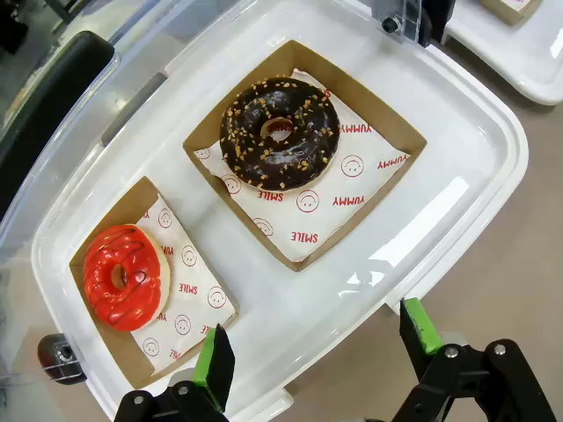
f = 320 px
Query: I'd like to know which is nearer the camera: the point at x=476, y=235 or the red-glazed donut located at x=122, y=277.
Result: the point at x=476, y=235
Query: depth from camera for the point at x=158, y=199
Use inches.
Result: 10.3 inches
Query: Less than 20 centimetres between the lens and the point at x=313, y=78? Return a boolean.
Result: false
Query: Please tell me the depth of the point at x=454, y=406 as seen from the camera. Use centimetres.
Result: 20.2 centimetres
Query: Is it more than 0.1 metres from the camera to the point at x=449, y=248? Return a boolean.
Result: true
